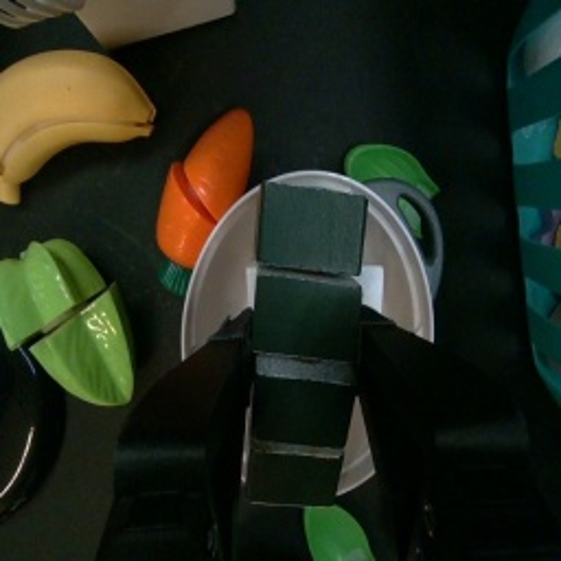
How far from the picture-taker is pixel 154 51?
0.237 m

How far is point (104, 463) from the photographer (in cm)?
24.0

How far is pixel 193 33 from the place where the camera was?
23.9 centimetres
